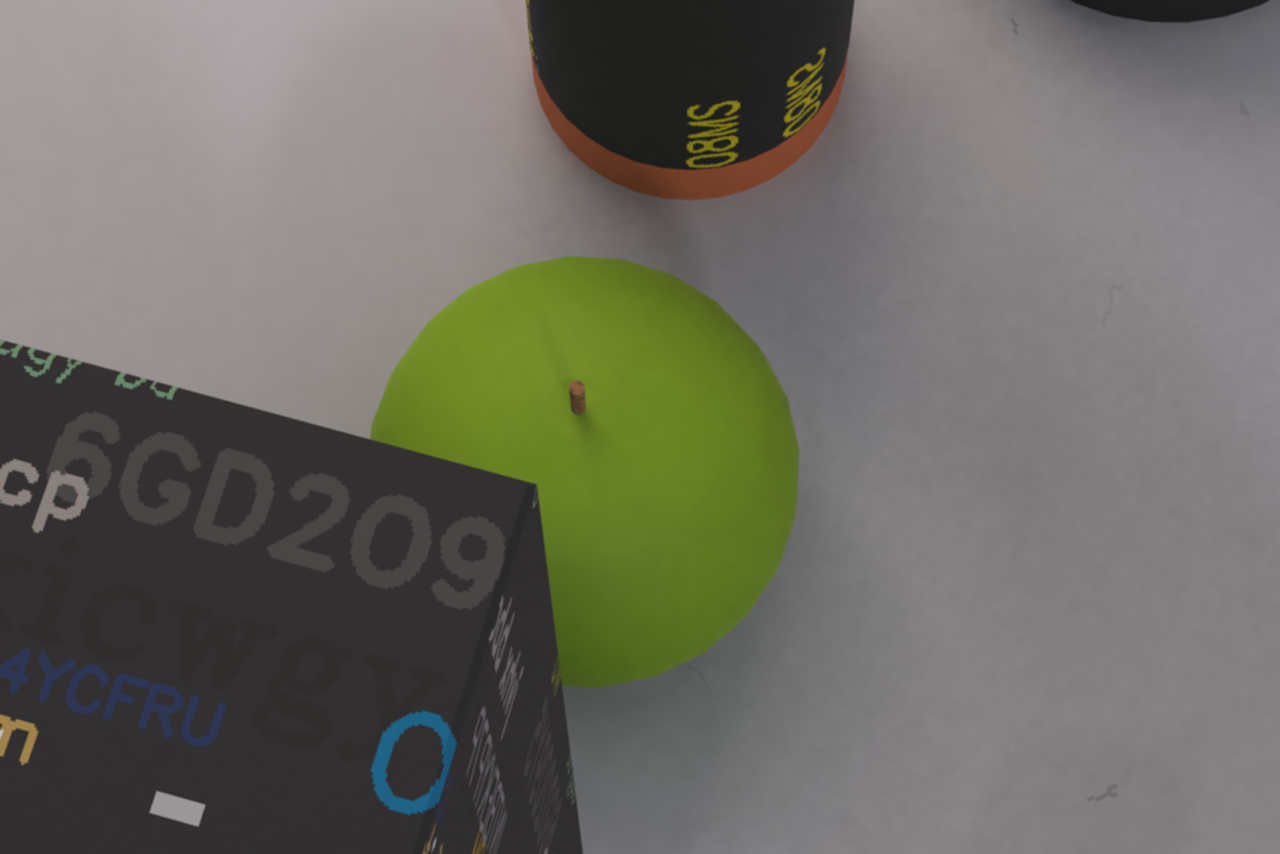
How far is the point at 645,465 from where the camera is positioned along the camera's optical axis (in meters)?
0.55

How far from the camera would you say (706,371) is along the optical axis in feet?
1.83

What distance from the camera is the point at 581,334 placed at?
1.824 feet

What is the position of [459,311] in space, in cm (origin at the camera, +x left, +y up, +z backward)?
(3.1, 2.0, -56.9)

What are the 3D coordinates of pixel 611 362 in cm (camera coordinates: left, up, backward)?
(0.5, 1.1, -55.4)

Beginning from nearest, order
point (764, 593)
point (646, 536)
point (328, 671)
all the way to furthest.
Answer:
point (328, 671) → point (646, 536) → point (764, 593)

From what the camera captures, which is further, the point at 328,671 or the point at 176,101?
the point at 176,101

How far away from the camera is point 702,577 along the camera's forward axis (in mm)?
557

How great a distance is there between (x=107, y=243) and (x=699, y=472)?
0.15 m

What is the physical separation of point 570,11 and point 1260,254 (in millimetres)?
147

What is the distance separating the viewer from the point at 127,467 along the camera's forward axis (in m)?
0.31

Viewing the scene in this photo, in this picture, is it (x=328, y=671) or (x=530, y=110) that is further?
(x=530, y=110)

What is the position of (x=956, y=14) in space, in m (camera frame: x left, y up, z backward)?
(-0.062, 0.081, -0.650)

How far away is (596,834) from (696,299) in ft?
0.33

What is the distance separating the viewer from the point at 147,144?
2.107 ft

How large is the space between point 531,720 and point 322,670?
59 mm

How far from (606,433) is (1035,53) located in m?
0.15

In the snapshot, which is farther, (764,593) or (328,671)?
(764,593)

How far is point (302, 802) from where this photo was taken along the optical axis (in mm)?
296

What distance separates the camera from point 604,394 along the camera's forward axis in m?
0.55

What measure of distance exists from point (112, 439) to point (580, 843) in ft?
0.56

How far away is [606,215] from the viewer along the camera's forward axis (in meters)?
0.64

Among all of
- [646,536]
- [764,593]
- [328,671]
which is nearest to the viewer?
[328,671]
